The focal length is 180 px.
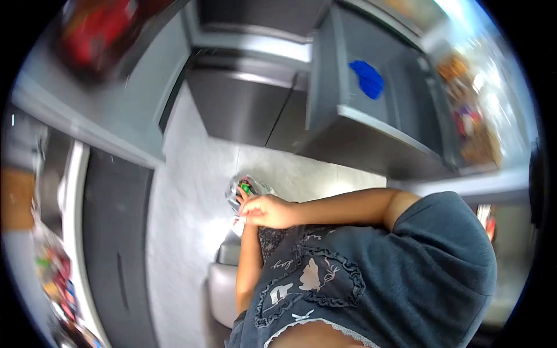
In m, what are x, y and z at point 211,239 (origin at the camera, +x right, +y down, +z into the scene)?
(-0.472, 0.452, 1.316)

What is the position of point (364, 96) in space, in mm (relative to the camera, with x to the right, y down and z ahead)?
(301, -277, 469)

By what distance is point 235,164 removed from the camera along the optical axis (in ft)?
4.29

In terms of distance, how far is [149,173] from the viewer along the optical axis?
111.1 cm

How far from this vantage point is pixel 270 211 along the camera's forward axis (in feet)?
1.11

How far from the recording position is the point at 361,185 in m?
1.36

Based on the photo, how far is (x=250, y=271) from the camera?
0.39m

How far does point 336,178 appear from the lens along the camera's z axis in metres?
1.40

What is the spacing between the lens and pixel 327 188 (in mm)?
1354

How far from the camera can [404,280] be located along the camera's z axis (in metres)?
0.11

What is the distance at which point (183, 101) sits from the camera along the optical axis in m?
1.17

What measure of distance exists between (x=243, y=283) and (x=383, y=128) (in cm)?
42.3

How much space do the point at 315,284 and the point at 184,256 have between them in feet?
4.49

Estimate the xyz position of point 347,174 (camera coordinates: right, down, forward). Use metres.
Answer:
(0.658, -0.071, 1.428)
